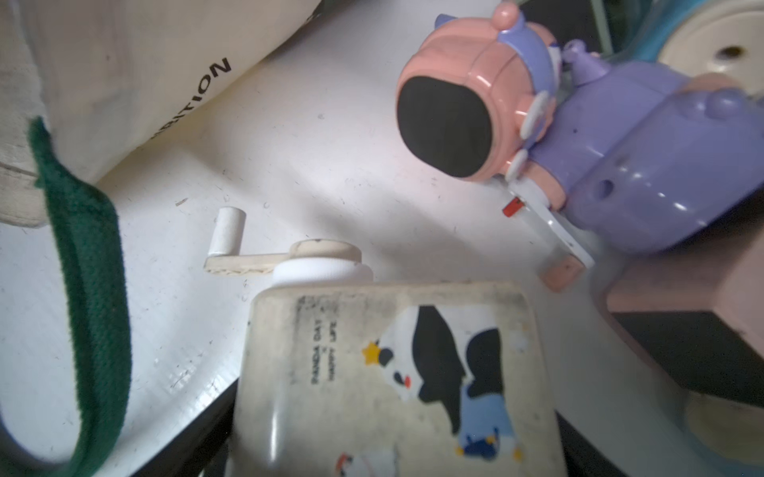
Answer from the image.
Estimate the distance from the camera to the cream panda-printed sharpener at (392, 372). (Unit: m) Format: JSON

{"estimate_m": 0.058}

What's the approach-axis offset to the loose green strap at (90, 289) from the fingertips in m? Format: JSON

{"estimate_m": 0.021}

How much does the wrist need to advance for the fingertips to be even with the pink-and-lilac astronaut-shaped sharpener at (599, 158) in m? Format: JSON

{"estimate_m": 0.061}

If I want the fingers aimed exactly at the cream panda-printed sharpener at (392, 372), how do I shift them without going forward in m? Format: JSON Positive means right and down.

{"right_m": 0.002, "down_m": -0.037}

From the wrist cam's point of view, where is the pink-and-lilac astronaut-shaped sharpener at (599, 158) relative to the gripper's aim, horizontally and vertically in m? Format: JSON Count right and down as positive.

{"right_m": 0.098, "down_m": -0.063}

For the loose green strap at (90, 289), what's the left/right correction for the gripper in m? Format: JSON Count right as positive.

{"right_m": -0.113}

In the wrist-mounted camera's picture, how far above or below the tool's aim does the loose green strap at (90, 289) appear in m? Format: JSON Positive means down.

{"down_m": -0.024}

